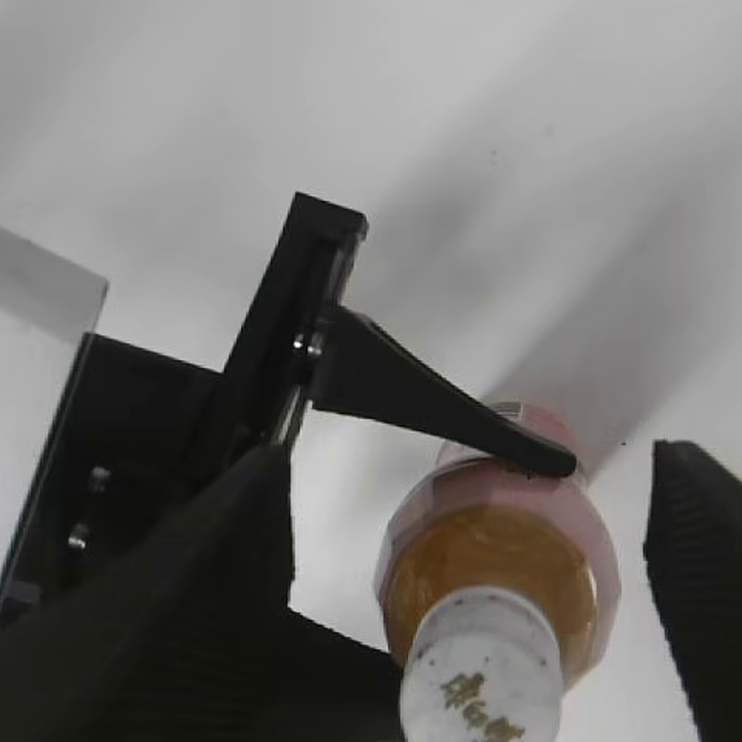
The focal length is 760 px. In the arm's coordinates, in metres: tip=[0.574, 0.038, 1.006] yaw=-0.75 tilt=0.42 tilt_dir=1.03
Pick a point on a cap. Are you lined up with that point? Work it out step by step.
Cap: at (484, 680)
Spot straight below the gripper: (495, 434)
Error right in the image ≈ 0.000 m
Error up in the image ≈ -0.042 m
Image right, in the arm's axes = (cos(yaw), sin(yaw)) = (cos(-0.75), sin(-0.75)) = (0.732, -0.682)
Image up, in the arm's axes = (-sin(yaw), cos(yaw)) = (0.682, 0.732)
Move = error right · image right + error up · image up = 0.000 · (0.732, -0.682) + (-0.042) · (0.682, 0.732) = (-0.029, -0.031) m
Target = tip + move = (0.574, 0.038) + (-0.029, -0.031) = (0.545, 0.007) m
Length of the move = √((-0.029)² + (-0.031)²) = 0.042 m
Lined up (within 0.02 m)? 0.042 ≥ 0.02, so no
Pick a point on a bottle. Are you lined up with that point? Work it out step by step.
Bottle: at (500, 558)
Spot straight below the gripper: (495, 434)
Error right in the image ≈ 0.002 m
Error up in the image ≈ -0.027 m
Image right, in the arm's axes = (cos(yaw), sin(yaw)) = (cos(-0.75), sin(-0.75)) = (0.732, -0.682)
Image up, in the arm's axes = (-sin(yaw), cos(yaw)) = (0.682, 0.732)
Move = error right · image right + error up · image up = 0.002 · (0.732, -0.682) + (-0.027) · (0.682, 0.732) = (-0.017, -0.021) m
Target = tip + move = (0.574, 0.038) + (-0.017, -0.021) = (0.557, 0.017) m
Length of the move = √((-0.017)² + (-0.021)²) = 0.027 m
Lined up (within 0.02 m)? 0.027 ≥ 0.02, so no
